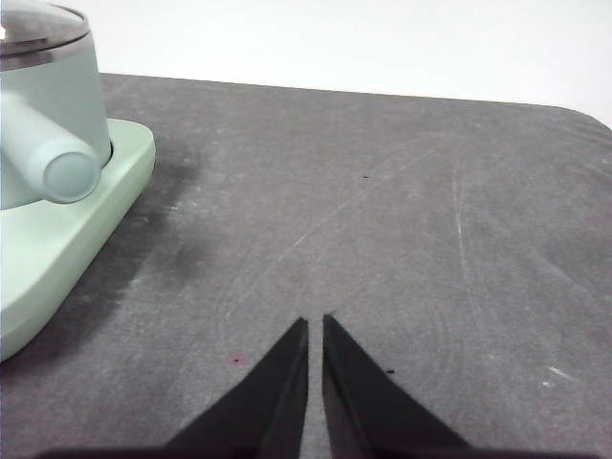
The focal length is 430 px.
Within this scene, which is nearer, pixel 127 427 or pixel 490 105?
pixel 127 427

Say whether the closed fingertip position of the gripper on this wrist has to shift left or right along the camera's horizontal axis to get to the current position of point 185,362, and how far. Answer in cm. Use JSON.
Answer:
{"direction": "left", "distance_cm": 7.4}

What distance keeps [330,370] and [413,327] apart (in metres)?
0.194

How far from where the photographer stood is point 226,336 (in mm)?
264

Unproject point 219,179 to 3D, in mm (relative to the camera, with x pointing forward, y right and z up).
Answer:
(423, -93, 48)

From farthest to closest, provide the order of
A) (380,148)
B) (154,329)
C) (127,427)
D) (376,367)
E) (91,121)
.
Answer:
(380,148), (91,121), (154,329), (127,427), (376,367)

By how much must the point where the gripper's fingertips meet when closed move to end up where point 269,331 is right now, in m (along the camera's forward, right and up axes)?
(0.146, -0.029, -0.035)

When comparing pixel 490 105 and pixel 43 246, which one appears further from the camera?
pixel 490 105

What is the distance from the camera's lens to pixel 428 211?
40.3cm

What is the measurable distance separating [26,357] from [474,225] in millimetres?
348

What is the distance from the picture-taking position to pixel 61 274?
0.236m

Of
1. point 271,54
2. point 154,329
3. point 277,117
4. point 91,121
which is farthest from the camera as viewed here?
point 271,54

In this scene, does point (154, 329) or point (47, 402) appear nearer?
point (47, 402)

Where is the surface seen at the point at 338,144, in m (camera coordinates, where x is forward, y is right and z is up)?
(0.515, 0.030, 0.100)

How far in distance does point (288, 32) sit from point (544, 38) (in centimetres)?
37.9

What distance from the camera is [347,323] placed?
28.0 cm

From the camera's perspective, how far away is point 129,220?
1.161 ft

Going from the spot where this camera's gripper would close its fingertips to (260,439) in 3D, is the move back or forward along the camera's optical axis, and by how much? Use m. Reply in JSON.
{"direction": "back", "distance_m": 0.055}

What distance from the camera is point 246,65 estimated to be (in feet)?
2.209

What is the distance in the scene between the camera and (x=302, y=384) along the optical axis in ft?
0.339

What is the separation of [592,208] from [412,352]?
11.47 inches

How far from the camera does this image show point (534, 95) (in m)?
0.684

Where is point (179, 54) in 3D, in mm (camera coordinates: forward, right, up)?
(667, -207, 267)

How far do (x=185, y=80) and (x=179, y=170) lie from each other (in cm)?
30.3

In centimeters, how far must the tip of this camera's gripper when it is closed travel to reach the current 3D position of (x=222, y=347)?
15.0

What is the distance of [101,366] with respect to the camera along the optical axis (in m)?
0.239

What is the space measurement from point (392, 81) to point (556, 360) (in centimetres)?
51.9
